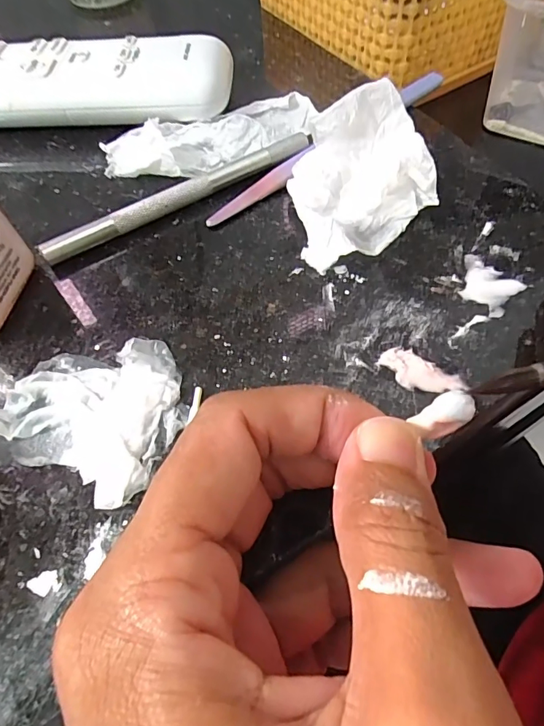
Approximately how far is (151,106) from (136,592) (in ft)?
0.65

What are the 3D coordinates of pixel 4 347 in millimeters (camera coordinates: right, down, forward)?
(-88, -5, 149)

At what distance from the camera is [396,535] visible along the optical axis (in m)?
0.07

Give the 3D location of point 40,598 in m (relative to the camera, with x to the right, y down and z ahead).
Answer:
(-0.056, 0.057, 0.108)

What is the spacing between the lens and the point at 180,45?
0.672 feet

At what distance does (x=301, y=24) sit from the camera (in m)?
0.26

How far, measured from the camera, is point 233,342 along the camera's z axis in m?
0.14

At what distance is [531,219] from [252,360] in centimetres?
12.0

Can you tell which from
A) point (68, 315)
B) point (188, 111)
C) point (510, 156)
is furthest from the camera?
point (510, 156)

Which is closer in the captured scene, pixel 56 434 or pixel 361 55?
pixel 56 434

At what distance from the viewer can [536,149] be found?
222mm

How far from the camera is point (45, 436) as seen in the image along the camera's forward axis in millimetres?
130

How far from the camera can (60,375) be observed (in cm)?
13.9

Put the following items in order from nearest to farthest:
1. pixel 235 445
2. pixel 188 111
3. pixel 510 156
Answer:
pixel 235 445 < pixel 188 111 < pixel 510 156

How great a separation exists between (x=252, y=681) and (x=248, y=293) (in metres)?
0.11

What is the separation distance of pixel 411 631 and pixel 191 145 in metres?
0.20

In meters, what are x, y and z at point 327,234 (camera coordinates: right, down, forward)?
(0.020, -0.045, 0.157)

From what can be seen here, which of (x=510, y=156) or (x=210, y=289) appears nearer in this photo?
(x=210, y=289)

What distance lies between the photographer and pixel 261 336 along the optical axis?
0.475 ft

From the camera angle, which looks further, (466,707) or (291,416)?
(291,416)

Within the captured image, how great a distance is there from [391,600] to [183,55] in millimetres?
225

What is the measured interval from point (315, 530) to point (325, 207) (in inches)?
4.50

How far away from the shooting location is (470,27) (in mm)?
226
